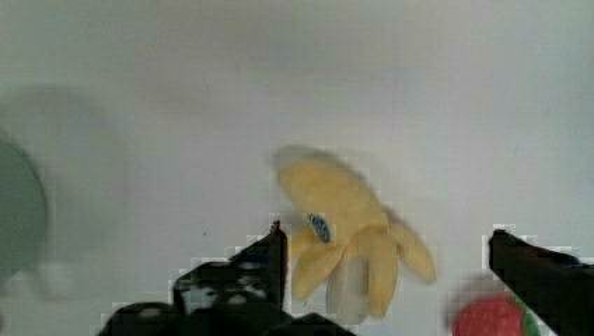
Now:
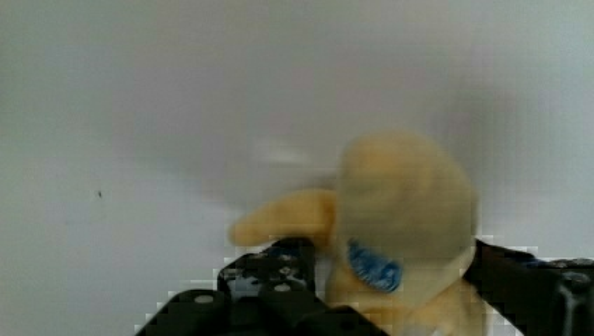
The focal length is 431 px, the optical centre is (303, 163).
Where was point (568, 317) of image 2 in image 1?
on the gripper
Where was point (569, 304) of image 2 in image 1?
on the gripper
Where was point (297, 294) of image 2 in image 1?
on the gripper
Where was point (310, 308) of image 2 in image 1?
on the gripper
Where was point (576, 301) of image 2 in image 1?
on the gripper
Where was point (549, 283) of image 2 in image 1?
on the gripper
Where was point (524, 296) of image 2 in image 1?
on the gripper
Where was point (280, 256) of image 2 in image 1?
on the gripper
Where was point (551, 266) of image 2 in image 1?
on the gripper
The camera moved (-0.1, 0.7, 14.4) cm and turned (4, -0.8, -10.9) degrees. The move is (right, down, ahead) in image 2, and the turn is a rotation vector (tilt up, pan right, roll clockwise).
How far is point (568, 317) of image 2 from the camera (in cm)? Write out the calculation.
In image 1: it moves with the camera, so can't triangulate
Depth ≈ 11.3 cm
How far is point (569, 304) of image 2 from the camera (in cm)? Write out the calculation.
In image 1: it moves with the camera, so can't triangulate
Depth ≈ 11.3 cm
